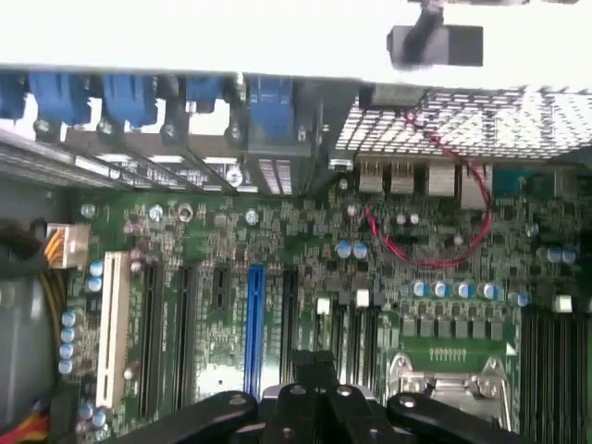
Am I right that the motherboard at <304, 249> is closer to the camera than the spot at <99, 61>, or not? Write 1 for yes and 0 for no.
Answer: 0
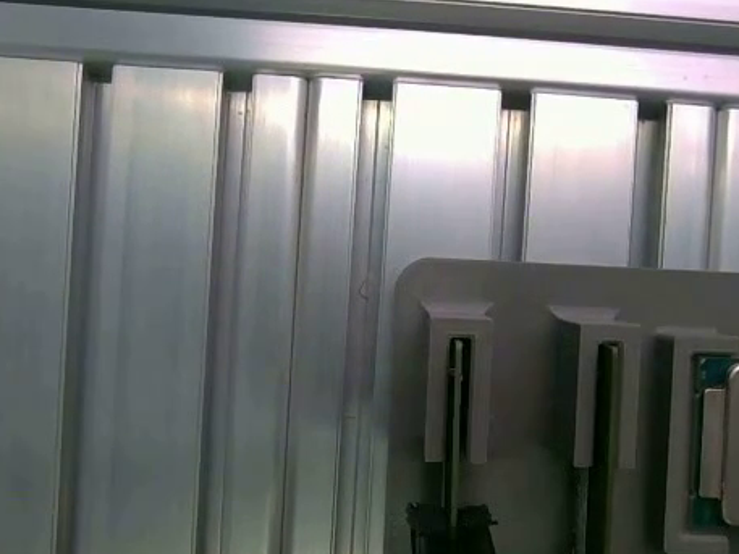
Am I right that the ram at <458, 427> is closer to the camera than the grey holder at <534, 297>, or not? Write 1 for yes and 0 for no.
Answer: 1
